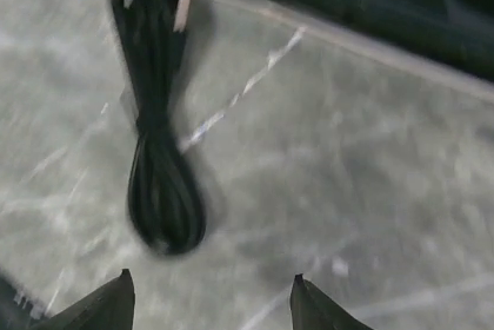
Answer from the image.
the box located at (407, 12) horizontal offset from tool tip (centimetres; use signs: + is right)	5.0
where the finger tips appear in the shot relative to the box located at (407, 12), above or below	below
